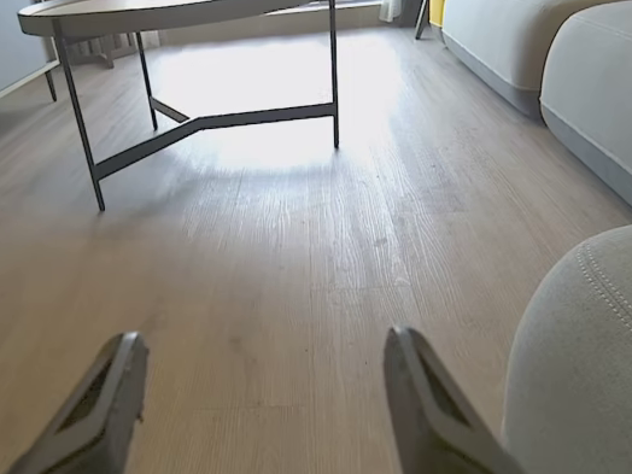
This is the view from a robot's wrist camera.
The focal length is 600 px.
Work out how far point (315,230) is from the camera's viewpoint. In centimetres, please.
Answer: Looks like 125 cm.
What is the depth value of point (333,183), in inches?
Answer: I'd estimate 58 in.
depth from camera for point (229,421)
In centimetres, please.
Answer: It's about 79 cm away.
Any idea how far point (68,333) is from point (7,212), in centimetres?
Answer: Approximately 64 cm.
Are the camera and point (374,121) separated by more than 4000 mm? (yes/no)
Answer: No.
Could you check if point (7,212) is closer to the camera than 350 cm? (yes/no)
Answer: Yes.
